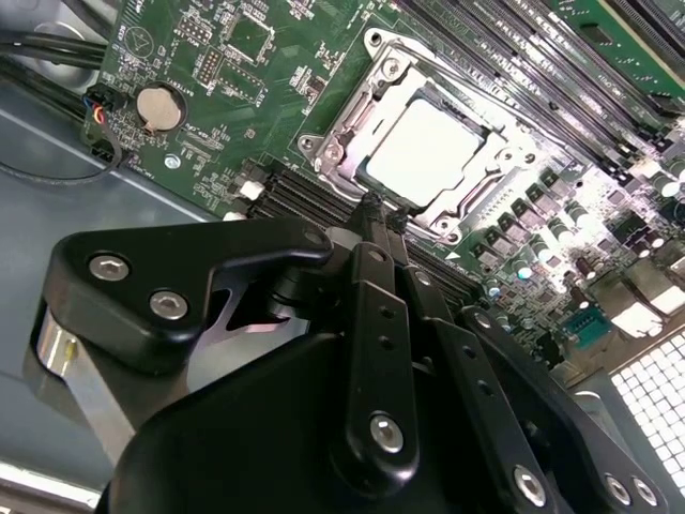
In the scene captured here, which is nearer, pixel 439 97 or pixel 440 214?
pixel 439 97

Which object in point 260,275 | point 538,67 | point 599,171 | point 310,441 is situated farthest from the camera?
point 599,171

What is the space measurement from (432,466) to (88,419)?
5.9cm

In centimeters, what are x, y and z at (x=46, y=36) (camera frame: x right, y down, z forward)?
(-13.4, -9.9, 19.2)

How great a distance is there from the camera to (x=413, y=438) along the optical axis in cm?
6.4

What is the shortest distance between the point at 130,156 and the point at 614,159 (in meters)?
0.239

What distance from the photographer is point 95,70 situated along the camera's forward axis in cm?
20.1

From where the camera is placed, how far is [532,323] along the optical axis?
0.872 ft

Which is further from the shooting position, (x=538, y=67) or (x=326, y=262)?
(x=538, y=67)

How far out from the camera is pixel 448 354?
88mm

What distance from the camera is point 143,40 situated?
0.603 ft

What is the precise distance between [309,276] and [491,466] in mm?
61

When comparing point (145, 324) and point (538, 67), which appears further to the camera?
point (538, 67)

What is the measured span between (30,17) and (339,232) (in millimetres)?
186

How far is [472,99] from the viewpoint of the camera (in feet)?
0.627

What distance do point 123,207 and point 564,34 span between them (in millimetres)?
209

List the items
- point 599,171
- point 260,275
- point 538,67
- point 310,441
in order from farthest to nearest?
1. point 599,171
2. point 538,67
3. point 260,275
4. point 310,441

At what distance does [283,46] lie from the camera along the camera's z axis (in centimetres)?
18.3

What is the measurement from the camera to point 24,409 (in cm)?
11.4

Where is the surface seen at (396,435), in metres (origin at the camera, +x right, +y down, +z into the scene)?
(0.008, 0.027, 0.063)

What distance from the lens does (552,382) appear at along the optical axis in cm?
10.1

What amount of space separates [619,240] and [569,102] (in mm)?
82

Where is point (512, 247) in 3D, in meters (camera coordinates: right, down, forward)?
(0.095, -0.004, 0.236)
